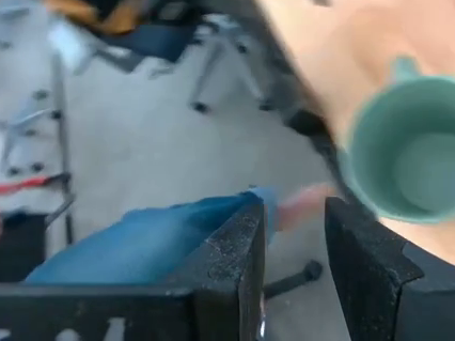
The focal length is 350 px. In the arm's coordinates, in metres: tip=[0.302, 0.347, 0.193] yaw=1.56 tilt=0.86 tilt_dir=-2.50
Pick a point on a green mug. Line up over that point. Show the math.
Green mug: at (423, 160)
Going straight down, the gripper lands at: (425, 235)
Gap right in the picture ≈ 0.005 m
Gap up in the picture ≈ 0.058 m
Picture right, in the arm's axes = (cos(yaw), sin(yaw)) = (cos(1.56), sin(1.56)) = (0.011, 1.000)
Picture up, in the arm's axes = (-sin(yaw), cos(yaw)) = (-1.000, 0.011)
Move = gap right · picture right + gap up · picture up = 0.005 · (0.011, 1.000) + 0.058 · (-1.000, 0.011) = (-0.058, 0.006) m
Goal = tip + move = (0.302, 0.347) + (-0.058, 0.006) = (0.244, 0.353) m
Distance to move = √((-0.058)² + 0.006²) = 0.058 m
Lined up already (within 0.02 m)? 0.058 ≥ 0.02, so no
